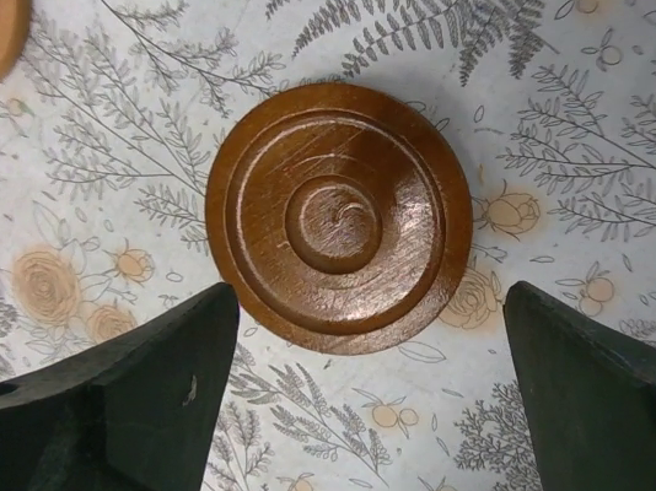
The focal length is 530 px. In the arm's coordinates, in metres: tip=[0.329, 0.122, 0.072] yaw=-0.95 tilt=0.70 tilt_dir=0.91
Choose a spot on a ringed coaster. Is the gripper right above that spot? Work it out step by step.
Ringed coaster: at (340, 219)
Spot straight below the gripper: (408, 243)
Offset right in the image ≈ -0.028 m
Offset up in the image ≈ 0.009 m
Image right, in the arm's axes = (cos(yaw), sin(yaw)) = (cos(-0.95), sin(-0.95)) = (0.582, -0.813)
Image up, in the arm's axes = (-sin(yaw), cos(yaw)) = (0.813, 0.582)
Move = offset right × image right + offset up × image up = -0.028 × (0.582, -0.813) + 0.009 × (0.813, 0.582) = (-0.009, 0.028) m
Goal = tip + move = (0.329, 0.122) + (-0.009, 0.028) = (0.320, 0.150) m
Distance to move = √((-0.009)² + 0.028²) = 0.029 m
Lined up (within 0.02 m)? 0.029 ≥ 0.02, so no
